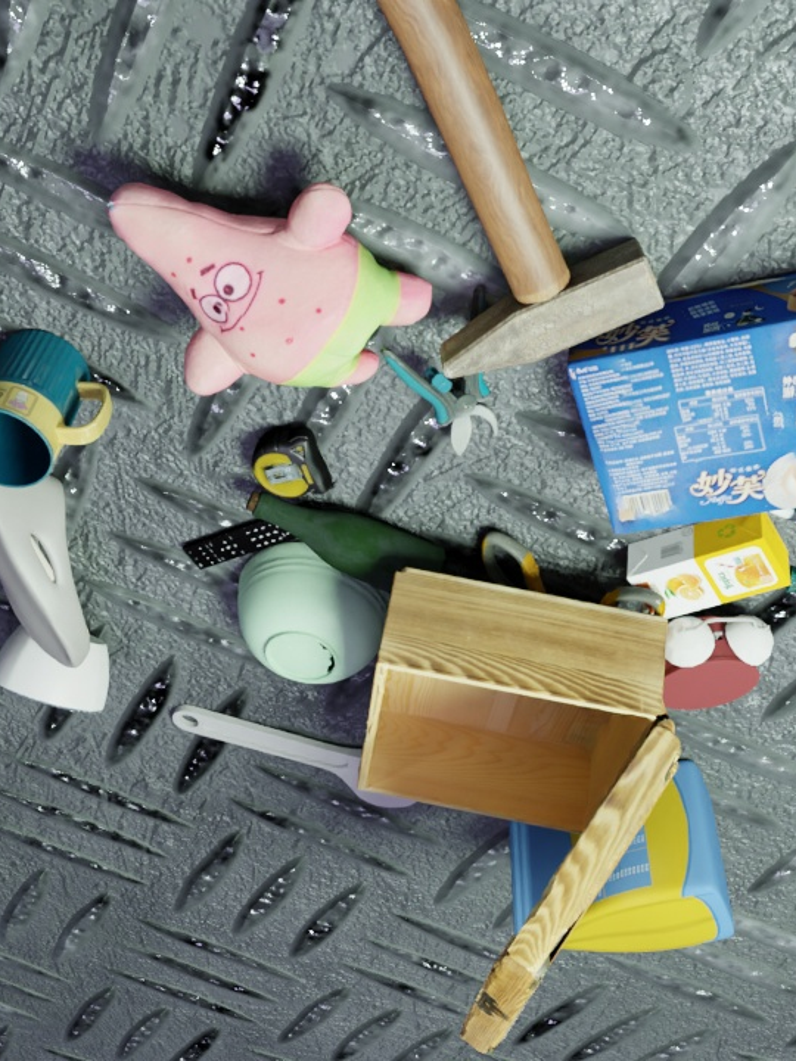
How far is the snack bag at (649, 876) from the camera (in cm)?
132.5
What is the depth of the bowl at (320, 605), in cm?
123.2
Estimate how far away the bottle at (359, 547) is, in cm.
115.7
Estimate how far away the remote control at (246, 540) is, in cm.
120.9
